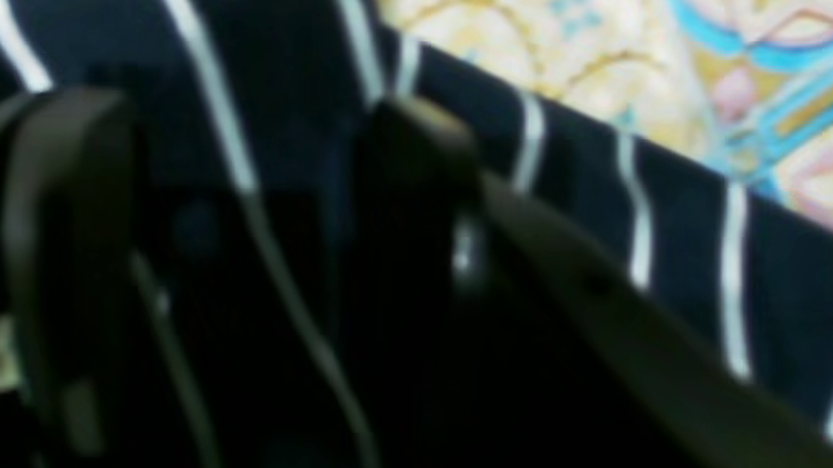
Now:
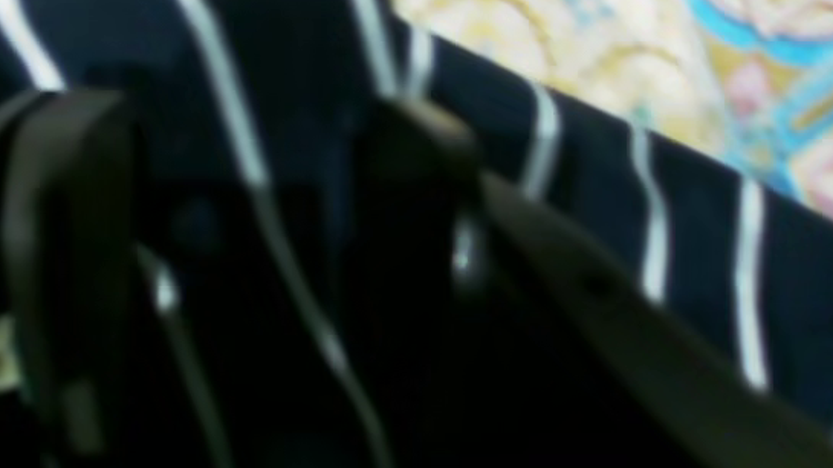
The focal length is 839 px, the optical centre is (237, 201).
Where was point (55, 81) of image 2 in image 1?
[48, 84]
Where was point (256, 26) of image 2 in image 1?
[242, 38]
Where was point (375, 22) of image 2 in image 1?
[364, 30]
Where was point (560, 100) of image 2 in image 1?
[546, 106]
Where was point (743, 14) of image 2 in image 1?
[727, 22]
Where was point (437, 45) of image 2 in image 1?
[426, 52]
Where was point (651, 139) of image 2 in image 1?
[637, 144]
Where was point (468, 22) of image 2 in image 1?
[455, 30]
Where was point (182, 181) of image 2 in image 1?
[173, 186]
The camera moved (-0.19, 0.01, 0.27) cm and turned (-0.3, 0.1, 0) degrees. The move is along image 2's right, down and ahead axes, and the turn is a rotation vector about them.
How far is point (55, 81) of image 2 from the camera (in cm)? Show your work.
Match in image 1: (48, 84)
Lens distortion: small
Without the rotation = (48, 84) rotated by (0.3, -0.1, 0) degrees = (46, 79)
Shift in x = 46 - 55 = -9 px, too small to triangulate
Estimated depth: about 12.6 cm
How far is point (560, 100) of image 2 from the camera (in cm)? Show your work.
Match in image 1: (546, 106)
Lens distortion: small
Without the rotation = (546, 106) rotated by (0.3, -0.1, 0) degrees = (545, 102)
Shift in x = 545 - 560 = -15 px
Pixels from centre = 545 - 237 = 308 px
Depth = (focal length * move right - pixels from centre * move ahead) / shift = (839 * (-0.19) - 308 * 0.27) / (-15) = (-159.41 - 83.16) / (-15) = -242.57 / (-15) = 16.2 cm
